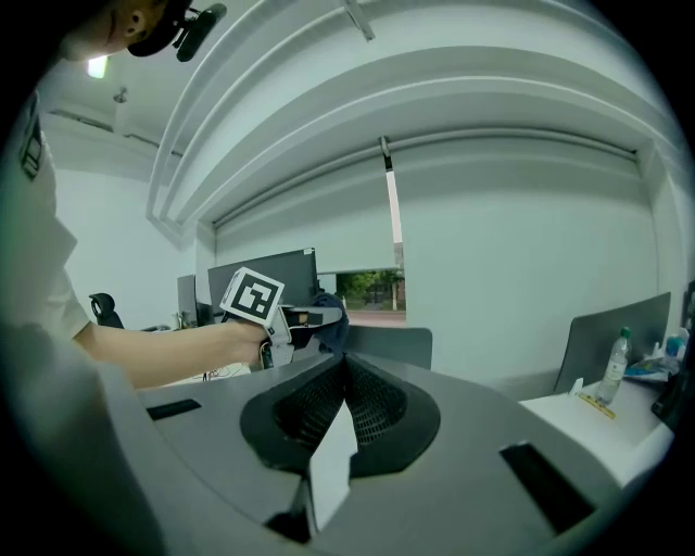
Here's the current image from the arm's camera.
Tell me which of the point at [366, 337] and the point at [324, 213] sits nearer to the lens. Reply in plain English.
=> Looking at the point at [366, 337] and the point at [324, 213], the camera sits closer to the point at [366, 337].
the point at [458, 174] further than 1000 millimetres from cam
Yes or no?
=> No.
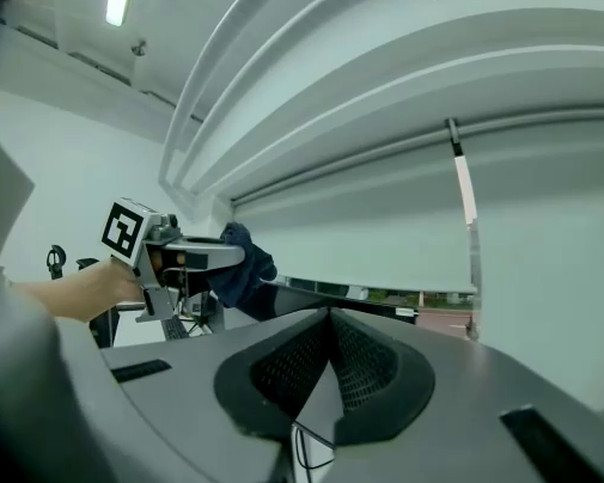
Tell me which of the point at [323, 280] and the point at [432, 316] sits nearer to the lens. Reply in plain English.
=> Looking at the point at [323, 280] and the point at [432, 316], the camera sits closer to the point at [432, 316].
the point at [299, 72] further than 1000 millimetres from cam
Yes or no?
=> No.
